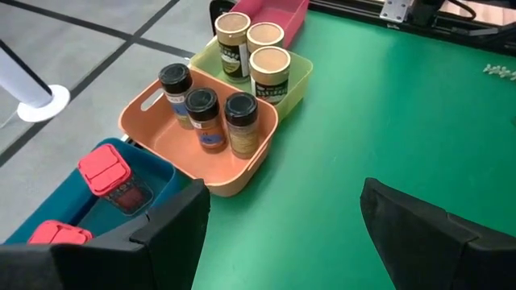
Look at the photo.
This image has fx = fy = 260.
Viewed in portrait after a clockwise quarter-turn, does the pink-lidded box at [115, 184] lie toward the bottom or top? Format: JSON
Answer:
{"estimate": "top"}
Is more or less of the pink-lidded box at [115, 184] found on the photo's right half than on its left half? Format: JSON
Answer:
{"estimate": "less"}
